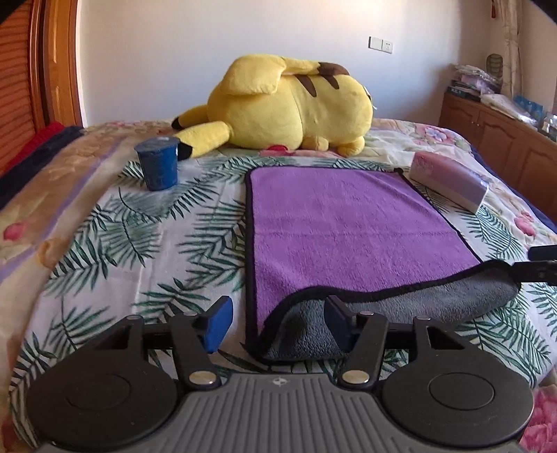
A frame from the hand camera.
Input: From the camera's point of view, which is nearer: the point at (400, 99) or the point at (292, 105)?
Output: the point at (292, 105)
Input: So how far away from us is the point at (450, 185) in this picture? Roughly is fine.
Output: 388 millimetres
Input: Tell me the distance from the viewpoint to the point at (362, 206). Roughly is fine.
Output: 334 millimetres
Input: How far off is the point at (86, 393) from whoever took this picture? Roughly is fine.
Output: 43 millimetres
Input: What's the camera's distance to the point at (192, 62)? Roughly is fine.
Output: 1173 millimetres
